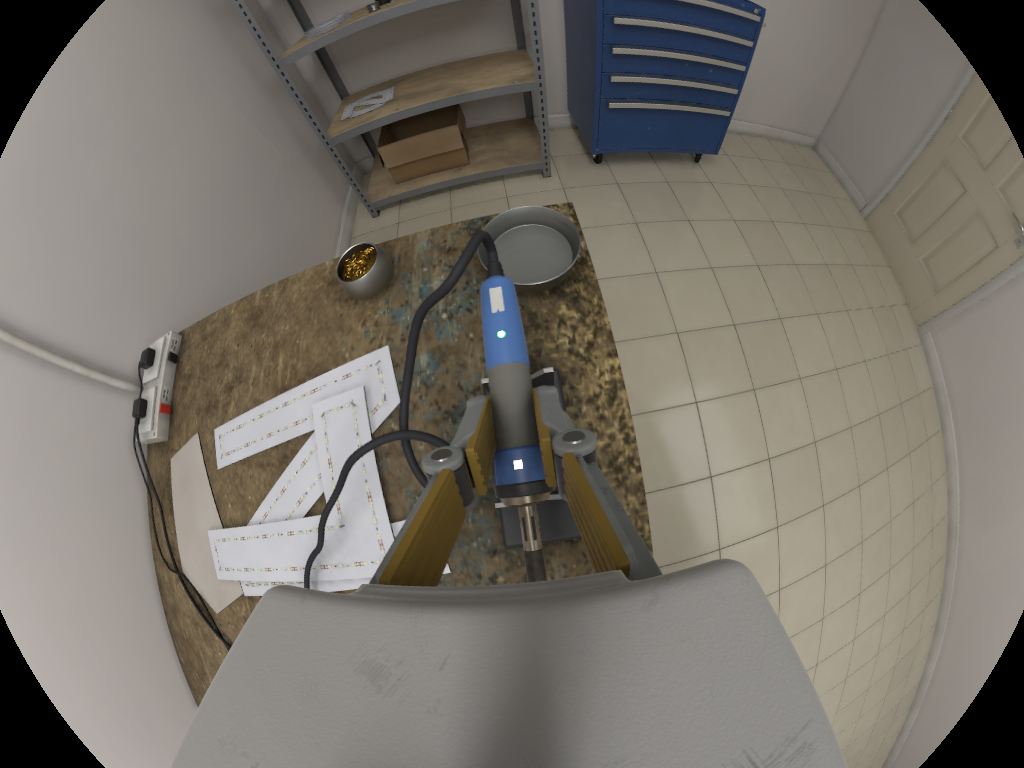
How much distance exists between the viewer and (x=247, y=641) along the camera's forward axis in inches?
1.36

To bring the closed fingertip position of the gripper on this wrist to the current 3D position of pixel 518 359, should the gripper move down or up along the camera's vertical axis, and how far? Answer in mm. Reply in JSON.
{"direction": "up", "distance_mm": 34}

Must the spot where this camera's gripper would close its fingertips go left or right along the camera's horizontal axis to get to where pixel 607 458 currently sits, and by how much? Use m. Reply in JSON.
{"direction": "right", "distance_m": 0.088}

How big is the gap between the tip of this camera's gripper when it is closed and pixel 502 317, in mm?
60

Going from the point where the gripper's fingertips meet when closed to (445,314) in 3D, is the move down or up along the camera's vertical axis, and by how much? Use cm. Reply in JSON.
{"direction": "up", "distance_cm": 9.7}

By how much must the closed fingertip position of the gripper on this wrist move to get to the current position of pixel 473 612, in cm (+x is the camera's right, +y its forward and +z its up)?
(-0.7, -12.7, -1.5)

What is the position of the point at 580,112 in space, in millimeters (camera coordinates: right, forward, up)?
(317, 1186, 1258)

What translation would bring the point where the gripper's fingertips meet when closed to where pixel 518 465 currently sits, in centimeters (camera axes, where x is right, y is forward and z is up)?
(0.2, -1.0, -1.8)

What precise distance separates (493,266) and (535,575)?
18.0cm

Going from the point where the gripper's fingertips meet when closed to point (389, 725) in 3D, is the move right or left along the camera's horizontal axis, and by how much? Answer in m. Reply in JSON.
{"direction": "left", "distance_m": 0.017}

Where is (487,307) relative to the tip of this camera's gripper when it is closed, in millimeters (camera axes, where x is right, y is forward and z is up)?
(-15, 18, 65)

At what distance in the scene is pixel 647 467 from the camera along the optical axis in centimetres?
101.6

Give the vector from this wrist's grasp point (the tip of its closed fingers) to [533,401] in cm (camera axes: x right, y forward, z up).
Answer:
(1.0, 0.8, 1.2)

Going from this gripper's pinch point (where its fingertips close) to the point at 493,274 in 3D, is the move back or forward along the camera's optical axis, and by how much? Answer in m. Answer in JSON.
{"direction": "forward", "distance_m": 0.028}

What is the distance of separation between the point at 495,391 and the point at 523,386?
1.5 cm

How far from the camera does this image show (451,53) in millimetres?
988

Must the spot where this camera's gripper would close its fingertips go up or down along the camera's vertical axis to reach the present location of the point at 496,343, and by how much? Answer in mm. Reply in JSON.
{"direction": "up", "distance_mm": 43}

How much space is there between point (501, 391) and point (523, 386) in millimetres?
12

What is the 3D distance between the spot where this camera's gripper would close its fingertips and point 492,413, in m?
0.016

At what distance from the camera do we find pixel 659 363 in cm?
109.8
